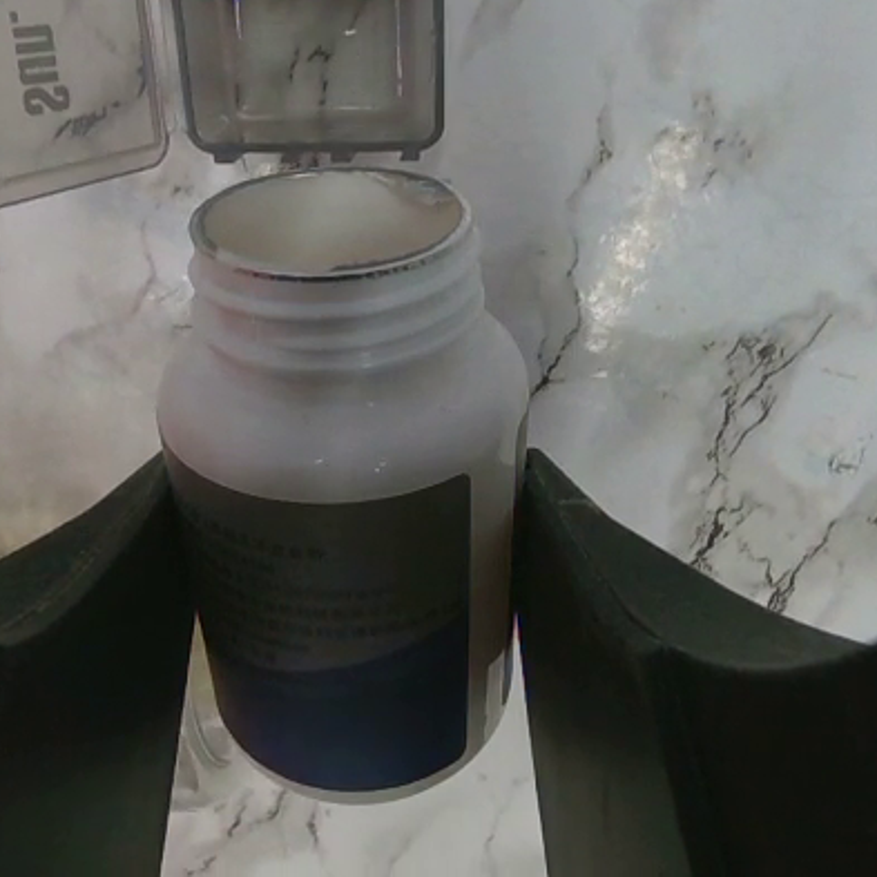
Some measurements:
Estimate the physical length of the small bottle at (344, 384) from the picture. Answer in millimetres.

91 millimetres

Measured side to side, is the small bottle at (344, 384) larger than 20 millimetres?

Yes

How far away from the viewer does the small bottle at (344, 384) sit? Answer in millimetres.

100 millimetres

